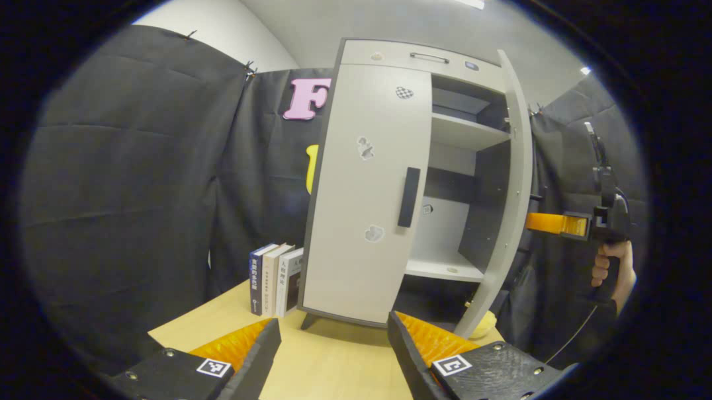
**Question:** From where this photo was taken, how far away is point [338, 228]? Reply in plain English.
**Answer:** The depth at point [338, 228] is 22.5 in.

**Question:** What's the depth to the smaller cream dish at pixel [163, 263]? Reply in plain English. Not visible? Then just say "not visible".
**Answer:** not visible

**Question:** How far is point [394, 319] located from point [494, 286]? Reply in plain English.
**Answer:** The distance from point [394, 319] to point [494, 286] is 20.6 in.

